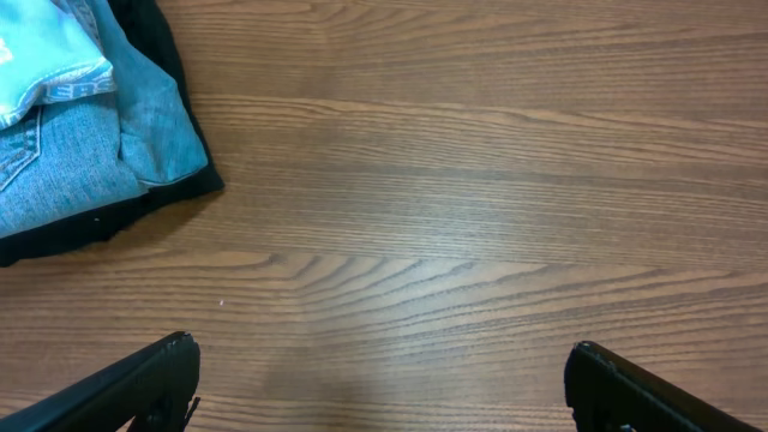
Determine whether the black garment at 91,227 or the blue fabric at 108,144 is closer to the gripper's fingertip.
A. the black garment
B. the blue fabric
B
